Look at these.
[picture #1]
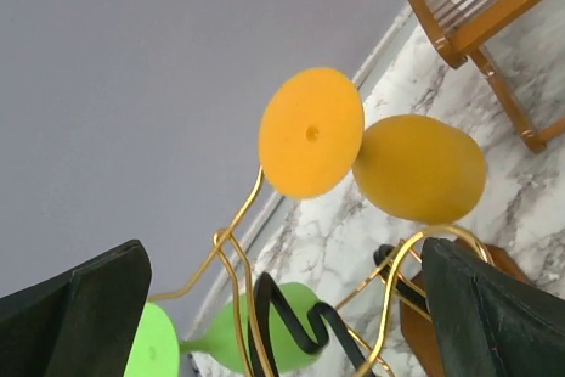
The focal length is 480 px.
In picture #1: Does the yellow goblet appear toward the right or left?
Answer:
right
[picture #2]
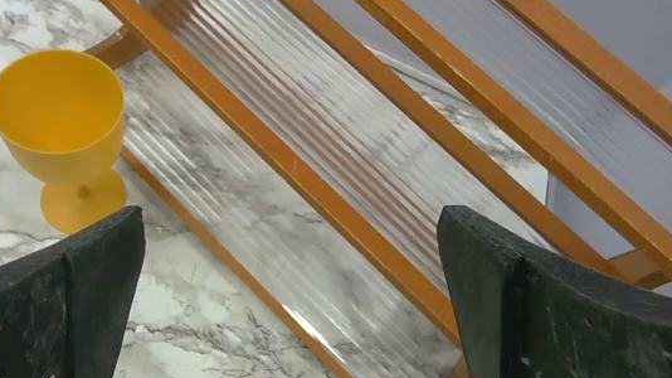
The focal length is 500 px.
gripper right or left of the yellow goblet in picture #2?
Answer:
right
